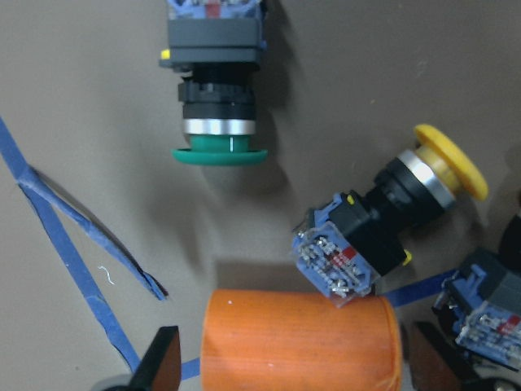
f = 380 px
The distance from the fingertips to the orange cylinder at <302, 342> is 0.9 cm.
